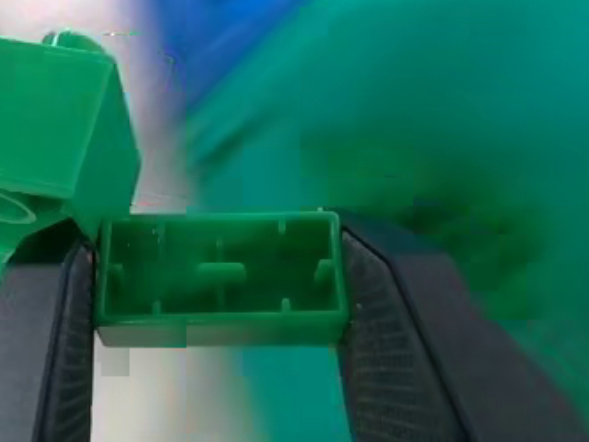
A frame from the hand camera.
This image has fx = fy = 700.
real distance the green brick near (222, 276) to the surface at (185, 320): 0.3 in
